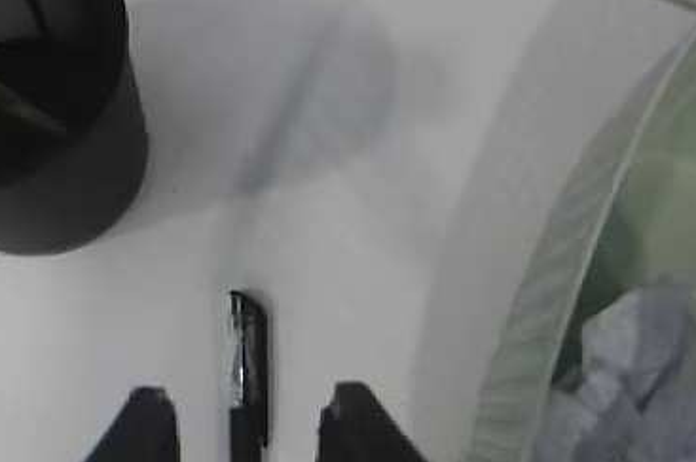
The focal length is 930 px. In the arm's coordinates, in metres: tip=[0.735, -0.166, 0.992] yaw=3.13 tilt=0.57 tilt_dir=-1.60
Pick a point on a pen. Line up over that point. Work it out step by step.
Pen: pixel (245, 328)
Where the gripper would land: (225, 374)
Gap right in the image ≈ 0.007 m
Gap up in the image ≈ 0.015 m
Image right, in the arm's axes = (cos(yaw), sin(yaw)) = (cos(3.13), sin(3.13)) = (-1.000, 0.012)
Image up, in the arm's axes = (-sin(yaw), cos(yaw)) = (-0.012, -1.000)
Move = gap right · image right + gap up · image up = 0.007 · (-1.000, 0.012) + 0.015 · (-0.012, -1.000) = (-0.007, -0.015) m
Goal = tip + move = (0.735, -0.166) + (-0.007, -0.015) = (0.728, -0.181) m
Length of the move = √((-0.007)² + (-0.015)²) = 0.017 m
Lined up before moving (within 0.02 m)? 0.017 < 0.02, so yes
